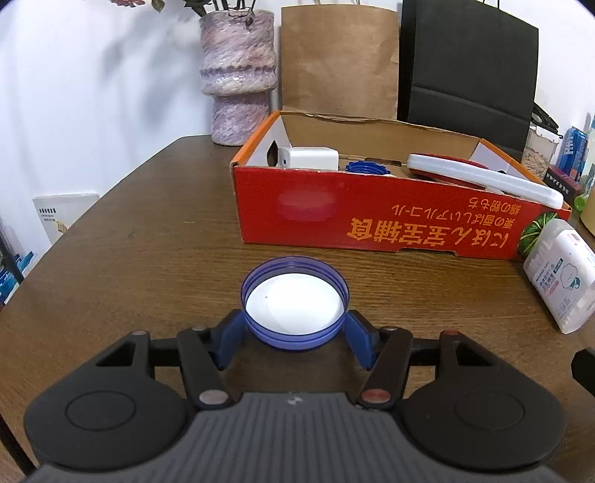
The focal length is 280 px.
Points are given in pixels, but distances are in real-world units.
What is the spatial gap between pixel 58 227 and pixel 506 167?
1.249 meters

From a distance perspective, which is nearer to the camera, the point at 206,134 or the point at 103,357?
the point at 103,357

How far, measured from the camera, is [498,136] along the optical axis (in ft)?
1.186

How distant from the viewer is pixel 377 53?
1.176 feet

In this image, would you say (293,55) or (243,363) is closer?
(243,363)

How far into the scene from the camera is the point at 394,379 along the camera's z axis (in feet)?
0.218

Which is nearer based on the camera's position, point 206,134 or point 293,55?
point 293,55

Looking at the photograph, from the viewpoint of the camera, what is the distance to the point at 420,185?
0.178m

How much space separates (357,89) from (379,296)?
1.191 feet

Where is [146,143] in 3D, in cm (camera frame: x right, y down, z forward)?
(-35.7, -25.0, 56.2)

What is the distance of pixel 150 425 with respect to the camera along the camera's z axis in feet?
0.146

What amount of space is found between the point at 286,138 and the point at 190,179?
0.469ft

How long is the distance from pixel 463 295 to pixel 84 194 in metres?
0.929

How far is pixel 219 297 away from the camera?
0.184 metres

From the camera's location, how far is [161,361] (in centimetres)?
9.0

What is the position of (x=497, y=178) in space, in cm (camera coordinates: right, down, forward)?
(20.0, -6.9, 21.5)

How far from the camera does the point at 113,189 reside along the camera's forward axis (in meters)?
0.324

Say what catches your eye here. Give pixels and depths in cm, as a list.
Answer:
- white charger [309,157]: 25.7 cm
- white case [483,178]: 23.1 cm
- blue jar lid [295,302]: 15.9 cm
